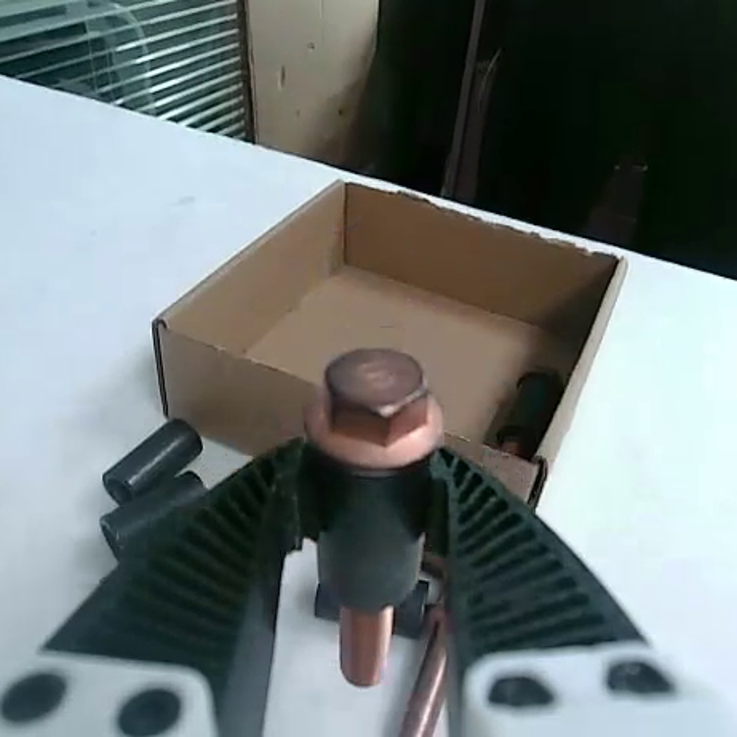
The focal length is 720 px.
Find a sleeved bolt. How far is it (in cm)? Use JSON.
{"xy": [374, 398], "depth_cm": 11.1}
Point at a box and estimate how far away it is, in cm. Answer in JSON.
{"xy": [213, 370], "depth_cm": 26.6}
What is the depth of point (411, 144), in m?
1.767
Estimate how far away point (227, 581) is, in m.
0.094
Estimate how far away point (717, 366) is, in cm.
38.2
